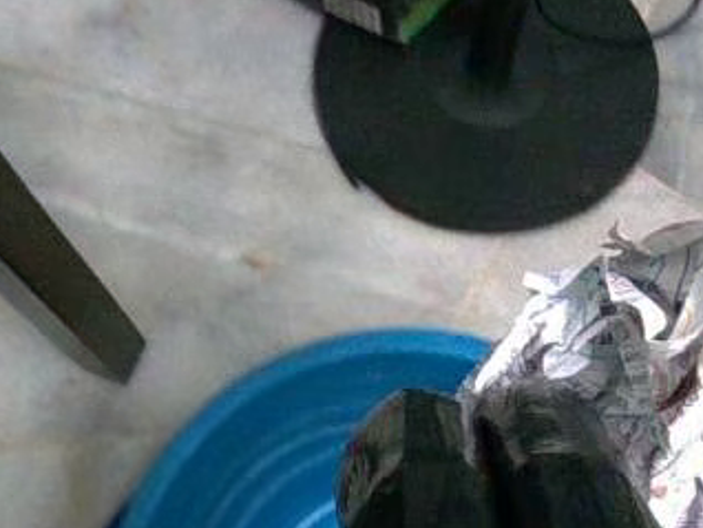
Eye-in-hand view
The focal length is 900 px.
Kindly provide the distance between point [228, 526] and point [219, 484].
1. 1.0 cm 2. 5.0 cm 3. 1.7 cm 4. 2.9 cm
2. 5.0 cm

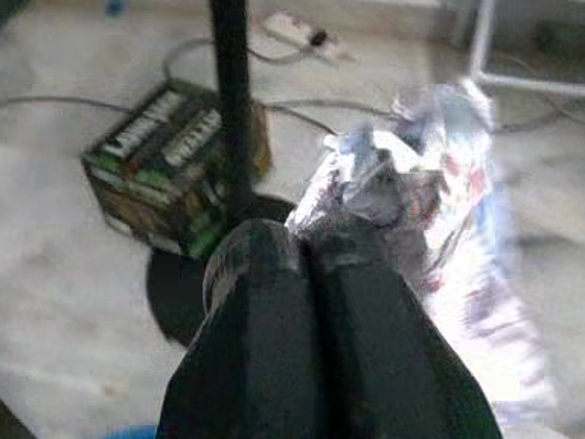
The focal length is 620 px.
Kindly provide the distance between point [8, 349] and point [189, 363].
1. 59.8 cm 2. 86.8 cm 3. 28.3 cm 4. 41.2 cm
2. 86.8 cm

